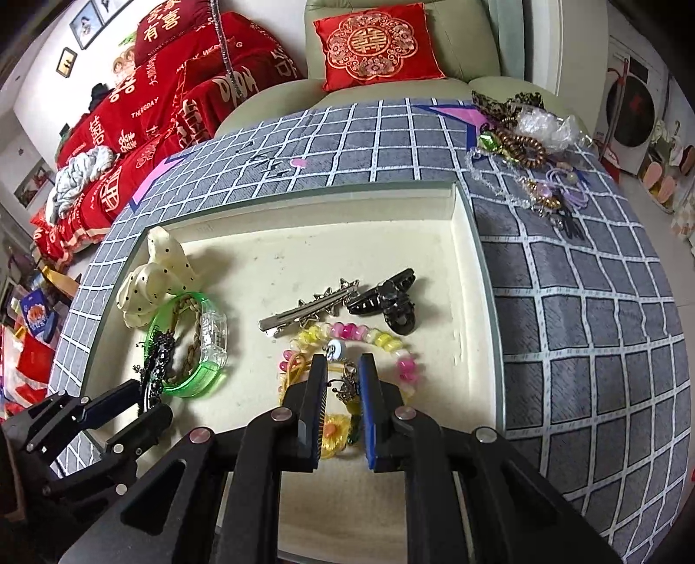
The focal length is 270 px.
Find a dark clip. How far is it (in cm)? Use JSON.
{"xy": [389, 298], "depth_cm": 13.8}
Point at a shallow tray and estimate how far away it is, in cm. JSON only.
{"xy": [269, 255], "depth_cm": 19.4}
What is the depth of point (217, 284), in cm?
19.2
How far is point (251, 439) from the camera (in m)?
0.06
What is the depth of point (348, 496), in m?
0.11
